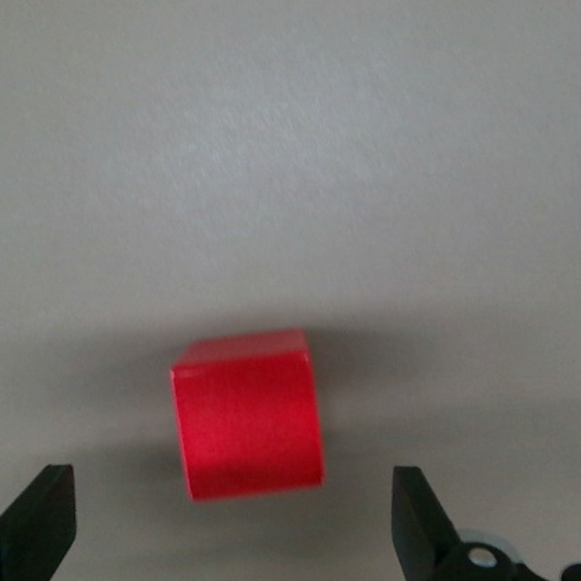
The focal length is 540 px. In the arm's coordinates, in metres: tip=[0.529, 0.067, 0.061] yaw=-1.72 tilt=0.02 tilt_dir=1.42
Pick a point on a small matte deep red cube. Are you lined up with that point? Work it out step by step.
Small matte deep red cube: pixel (244, 388)
Where the gripper would land: (240, 451)
Offset right in the image ≈ 0.002 m
Offset up in the image ≈ 0.022 m
Image right, in the arm's axes = (cos(yaw), sin(yaw)) = (cos(-1.72), sin(-1.72)) = (-0.149, -0.989)
Image up, in the arm's axes = (-sin(yaw), cos(yaw)) = (0.989, -0.149)
Move = offset right × image right + offset up × image up = 0.002 × (-0.149, -0.989) + 0.022 × (0.989, -0.149) = (0.021, -0.005) m
Goal = tip + move = (0.529, 0.067) + (0.021, -0.005) = (0.550, 0.062) m
Length of the move = √(0.021² + (-0.005)²) = 0.022 m
Lined up (within 0.02 m)? 0.022 ≥ 0.02, so no
